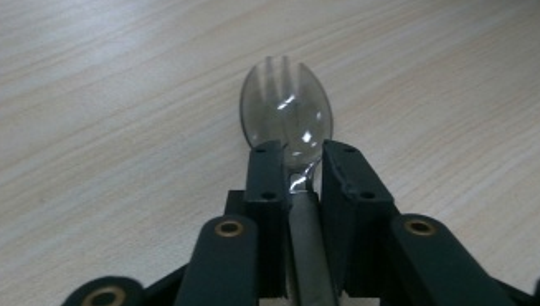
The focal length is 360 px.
In this image, the depth of the spork @ (x=284, y=111) is roughly 0.120 meters.
In this image, the depth of pixel (x=52, y=237) is roughly 0.111 meters.
In this image, the depth of pixel (x=25, y=73) is roughly 0.143 meters.
In this image, the depth of pixel (x=101, y=151) is roughly 0.126 meters.
In this image, the depth of pixel (x=70, y=68) is roughly 0.145 meters.
In this image, the depth of pixel (x=451, y=113) is roughly 0.136 meters.
The distance from the camera to pixel (x=22, y=133) is 0.129 meters.
